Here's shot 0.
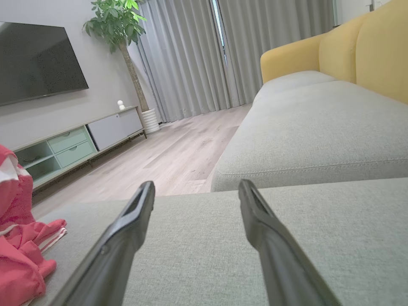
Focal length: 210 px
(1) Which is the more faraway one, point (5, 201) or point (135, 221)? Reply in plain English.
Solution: Point (5, 201), I'd say.
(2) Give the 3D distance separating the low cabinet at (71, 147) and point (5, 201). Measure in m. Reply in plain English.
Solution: Close to 1.99 meters.
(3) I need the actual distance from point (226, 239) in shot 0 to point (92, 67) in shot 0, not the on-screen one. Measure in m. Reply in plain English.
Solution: They're about 3.17 meters apart.
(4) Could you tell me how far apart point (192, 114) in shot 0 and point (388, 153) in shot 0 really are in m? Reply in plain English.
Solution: Somewhere around 3.57 meters.
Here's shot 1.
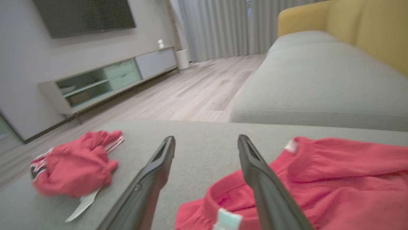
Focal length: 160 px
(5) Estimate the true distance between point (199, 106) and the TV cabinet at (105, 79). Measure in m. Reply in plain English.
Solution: Close to 1.27 meters.
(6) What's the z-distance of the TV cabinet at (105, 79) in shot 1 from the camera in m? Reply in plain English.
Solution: 1.86 meters, roughly.
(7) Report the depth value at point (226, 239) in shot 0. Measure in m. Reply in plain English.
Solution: Point (226, 239) in shot 0 sits about 0.25 meters away.
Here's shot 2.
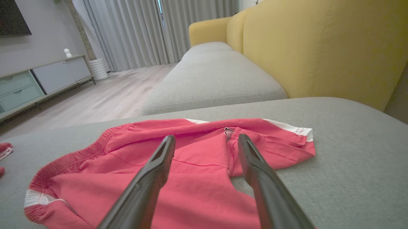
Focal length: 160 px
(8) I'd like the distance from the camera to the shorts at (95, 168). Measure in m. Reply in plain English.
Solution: 0.20 meters.
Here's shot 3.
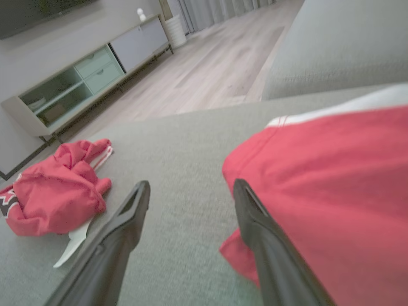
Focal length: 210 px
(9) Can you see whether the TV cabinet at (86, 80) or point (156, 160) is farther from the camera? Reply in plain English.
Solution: The TV cabinet at (86, 80) is deeper.
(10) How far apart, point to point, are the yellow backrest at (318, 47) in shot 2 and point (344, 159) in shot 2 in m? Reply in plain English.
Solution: About 0.38 meters apart.
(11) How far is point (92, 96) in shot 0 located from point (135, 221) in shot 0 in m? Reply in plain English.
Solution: It comes to 3.08 meters.
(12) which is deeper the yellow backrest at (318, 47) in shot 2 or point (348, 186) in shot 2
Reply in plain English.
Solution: It would be the yellow backrest at (318, 47) in shot 2.
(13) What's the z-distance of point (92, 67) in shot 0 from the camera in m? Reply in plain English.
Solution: Estimated at 2.76 meters.
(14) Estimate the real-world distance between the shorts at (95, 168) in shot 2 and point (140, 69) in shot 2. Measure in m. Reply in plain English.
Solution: The distance is about 3.47 meters.
